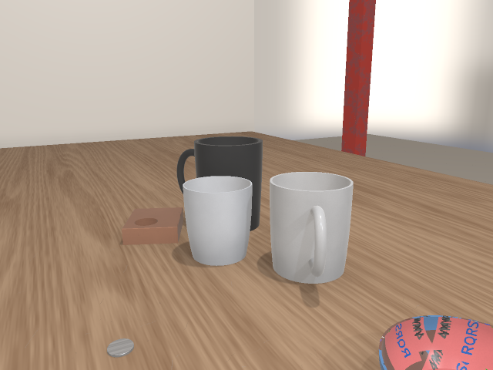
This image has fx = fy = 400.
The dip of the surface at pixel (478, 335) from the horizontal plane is 72 degrees.
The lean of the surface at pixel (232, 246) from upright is 8 degrees.
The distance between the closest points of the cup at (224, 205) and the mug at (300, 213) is 1 inch.
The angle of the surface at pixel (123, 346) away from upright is 90 degrees.
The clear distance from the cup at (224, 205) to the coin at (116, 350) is 5 inches.
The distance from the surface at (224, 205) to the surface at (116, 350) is 6 inches.
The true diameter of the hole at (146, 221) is 1 inch.
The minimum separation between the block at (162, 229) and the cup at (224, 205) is 1 inch.
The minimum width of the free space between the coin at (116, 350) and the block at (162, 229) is 7 inches.
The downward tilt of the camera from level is 14 degrees.
